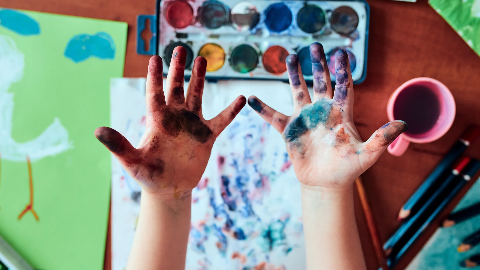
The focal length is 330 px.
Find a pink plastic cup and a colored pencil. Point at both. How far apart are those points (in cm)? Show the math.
Pink plastic cup: at (437, 127), depth ≈ 33.5 cm
Colored pencil: at (426, 206), depth ≈ 34.8 cm
Gap across the image ≈ 8.3 cm
Depth gap = 34.8 − 33.5 = 1.3 cm
Total distance = √(gap across the image² + depth gap²) = √(8.3² + 1.3²) = 8.4 cm
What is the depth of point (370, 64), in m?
0.359
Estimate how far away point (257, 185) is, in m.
0.355
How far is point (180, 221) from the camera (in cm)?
28.4
